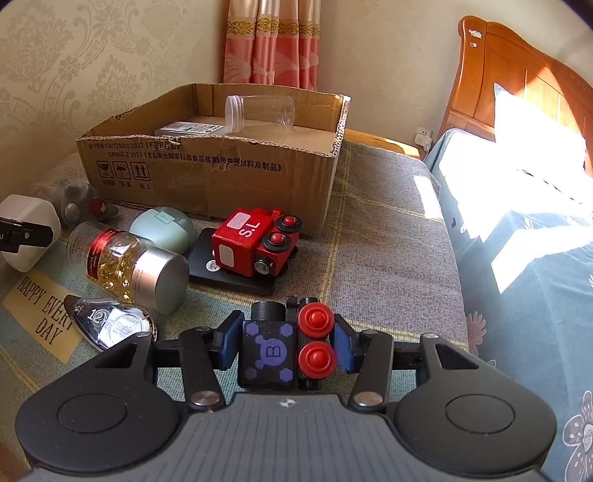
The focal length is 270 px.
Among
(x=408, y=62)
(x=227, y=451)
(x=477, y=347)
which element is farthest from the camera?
(x=408, y=62)

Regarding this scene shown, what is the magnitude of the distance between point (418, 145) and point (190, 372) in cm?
154.3

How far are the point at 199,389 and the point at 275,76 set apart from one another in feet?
3.52

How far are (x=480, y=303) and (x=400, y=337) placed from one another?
22.68 inches

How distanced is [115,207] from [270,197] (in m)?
0.15

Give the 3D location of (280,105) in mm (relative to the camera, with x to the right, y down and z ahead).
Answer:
(-9, -202, 340)

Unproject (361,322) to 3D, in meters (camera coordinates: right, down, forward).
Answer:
(0.051, 0.047, 0.181)

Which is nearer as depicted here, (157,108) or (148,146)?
(148,146)

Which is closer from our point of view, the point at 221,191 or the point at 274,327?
the point at 274,327

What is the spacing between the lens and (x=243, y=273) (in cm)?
18.4

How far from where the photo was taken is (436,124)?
3.909ft

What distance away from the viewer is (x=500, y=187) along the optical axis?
0.64 m

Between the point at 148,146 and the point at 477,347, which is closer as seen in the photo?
the point at 148,146

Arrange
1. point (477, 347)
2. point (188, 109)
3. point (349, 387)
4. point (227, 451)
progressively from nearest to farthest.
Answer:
point (227, 451) < point (349, 387) < point (188, 109) < point (477, 347)

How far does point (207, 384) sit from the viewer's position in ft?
0.20

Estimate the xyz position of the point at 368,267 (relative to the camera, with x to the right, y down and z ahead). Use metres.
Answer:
(0.066, 0.011, 0.218)

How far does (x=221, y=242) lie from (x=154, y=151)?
10.2 centimetres

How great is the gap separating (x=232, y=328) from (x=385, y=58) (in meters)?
1.43

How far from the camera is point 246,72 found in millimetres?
744

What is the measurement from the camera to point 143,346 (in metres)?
0.08

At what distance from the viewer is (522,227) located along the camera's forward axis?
0.50m

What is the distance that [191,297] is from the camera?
18.3cm

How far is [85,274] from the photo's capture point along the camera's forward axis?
15.4cm
